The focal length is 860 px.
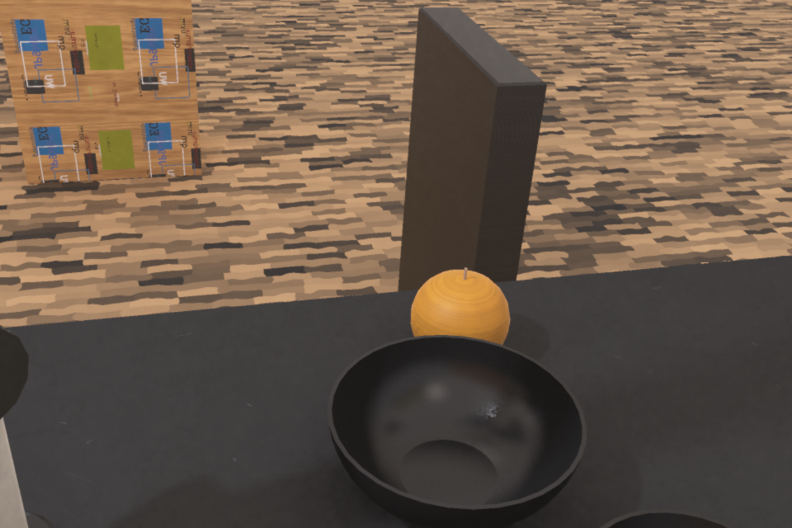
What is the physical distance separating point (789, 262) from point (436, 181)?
90.7cm

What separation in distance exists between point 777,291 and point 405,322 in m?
0.39

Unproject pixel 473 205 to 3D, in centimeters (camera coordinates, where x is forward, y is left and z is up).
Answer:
(154.0, -13.8, 10.6)

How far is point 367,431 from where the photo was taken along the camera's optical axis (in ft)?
2.05

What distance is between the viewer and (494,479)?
2.010 ft

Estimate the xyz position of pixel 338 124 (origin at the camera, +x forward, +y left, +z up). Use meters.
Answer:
(3.058, 0.204, 0.497)

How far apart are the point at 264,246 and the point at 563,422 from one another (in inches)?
69.20

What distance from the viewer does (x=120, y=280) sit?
83.19 inches

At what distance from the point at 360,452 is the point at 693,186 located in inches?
95.62

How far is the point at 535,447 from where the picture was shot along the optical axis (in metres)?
0.62

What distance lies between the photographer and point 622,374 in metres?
0.73

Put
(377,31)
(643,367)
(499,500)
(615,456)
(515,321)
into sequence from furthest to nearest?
1. (377,31)
2. (515,321)
3. (643,367)
4. (615,456)
5. (499,500)

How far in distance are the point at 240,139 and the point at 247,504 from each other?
2419 mm

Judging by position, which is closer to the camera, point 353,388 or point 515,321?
point 353,388

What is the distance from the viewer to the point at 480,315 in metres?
0.69

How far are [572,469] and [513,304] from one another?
0.29m

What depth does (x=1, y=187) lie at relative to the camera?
248.9 cm

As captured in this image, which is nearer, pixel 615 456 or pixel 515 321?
pixel 615 456

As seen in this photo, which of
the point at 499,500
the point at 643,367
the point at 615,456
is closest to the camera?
the point at 499,500

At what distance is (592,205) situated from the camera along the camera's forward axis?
2623 millimetres

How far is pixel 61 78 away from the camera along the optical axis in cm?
238.2

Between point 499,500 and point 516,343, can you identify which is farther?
point 516,343

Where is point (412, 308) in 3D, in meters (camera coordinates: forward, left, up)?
(0.716, -0.014, -0.037)
